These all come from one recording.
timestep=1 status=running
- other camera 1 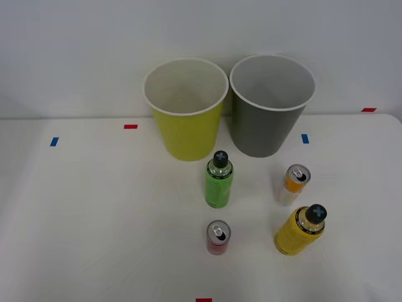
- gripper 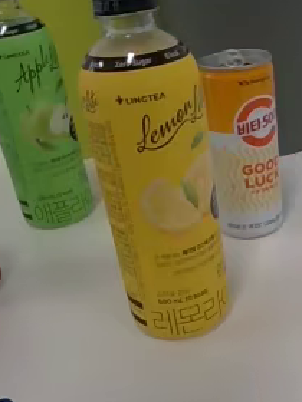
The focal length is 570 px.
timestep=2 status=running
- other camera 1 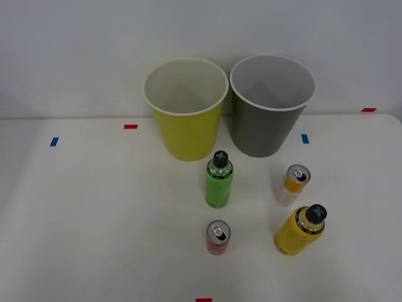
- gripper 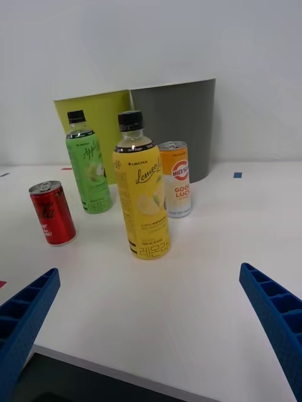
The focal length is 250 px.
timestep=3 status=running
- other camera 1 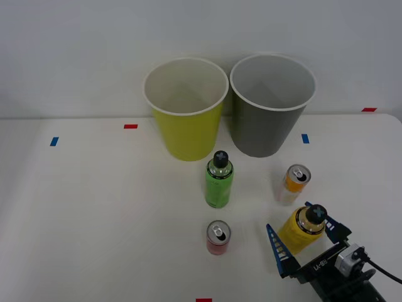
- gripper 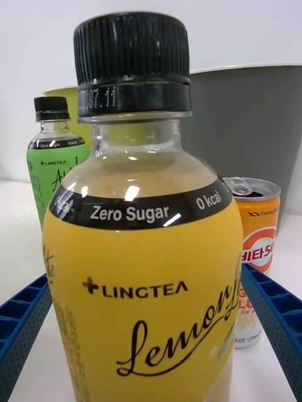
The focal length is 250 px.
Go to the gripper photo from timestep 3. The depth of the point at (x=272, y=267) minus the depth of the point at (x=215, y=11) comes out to -9.3 cm.
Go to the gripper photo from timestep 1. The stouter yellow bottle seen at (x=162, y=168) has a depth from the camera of 29.1 cm.
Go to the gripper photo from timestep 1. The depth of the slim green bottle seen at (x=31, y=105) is 46.0 cm.
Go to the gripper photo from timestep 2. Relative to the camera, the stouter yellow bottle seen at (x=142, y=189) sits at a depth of 31.6 cm.
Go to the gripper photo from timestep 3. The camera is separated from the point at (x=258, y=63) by 39.7 cm.
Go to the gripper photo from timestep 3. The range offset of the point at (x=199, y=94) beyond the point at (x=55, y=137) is 4.0 cm.
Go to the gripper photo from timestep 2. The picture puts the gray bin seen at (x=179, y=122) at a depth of 53.2 cm.
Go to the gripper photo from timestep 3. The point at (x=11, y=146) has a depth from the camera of 75.0 cm.
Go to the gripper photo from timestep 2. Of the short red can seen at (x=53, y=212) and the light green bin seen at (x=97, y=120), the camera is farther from the light green bin.
